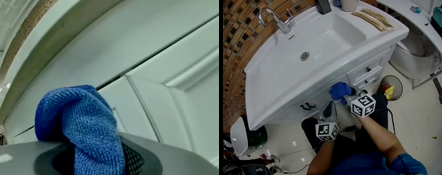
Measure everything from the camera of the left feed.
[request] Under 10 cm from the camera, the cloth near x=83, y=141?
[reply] yes
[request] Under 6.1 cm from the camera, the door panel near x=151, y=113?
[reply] no
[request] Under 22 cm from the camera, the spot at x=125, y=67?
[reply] yes
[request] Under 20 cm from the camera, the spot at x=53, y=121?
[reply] yes
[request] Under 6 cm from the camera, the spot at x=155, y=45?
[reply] no
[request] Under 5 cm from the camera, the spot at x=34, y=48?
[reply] no
